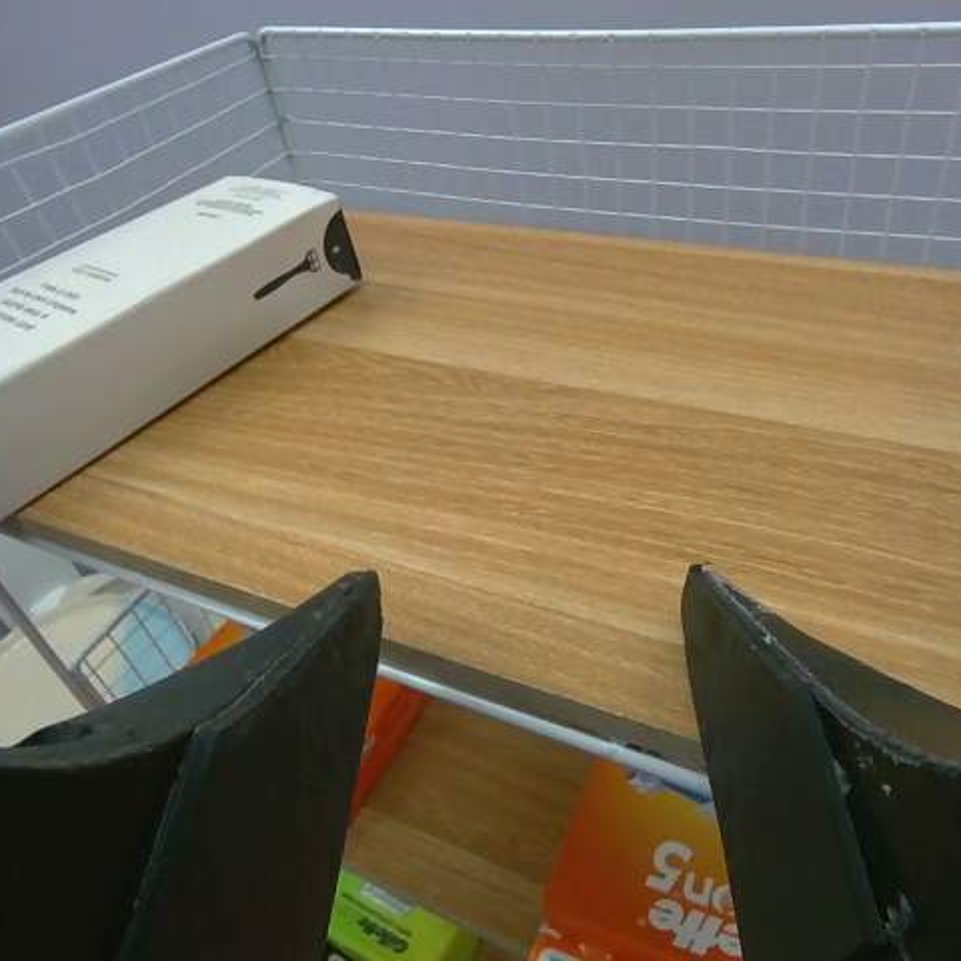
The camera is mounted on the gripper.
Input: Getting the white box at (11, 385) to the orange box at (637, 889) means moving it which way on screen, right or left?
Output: Right
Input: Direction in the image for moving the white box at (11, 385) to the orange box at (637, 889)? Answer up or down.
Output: Down
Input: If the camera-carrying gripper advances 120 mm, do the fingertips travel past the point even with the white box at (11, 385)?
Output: Yes
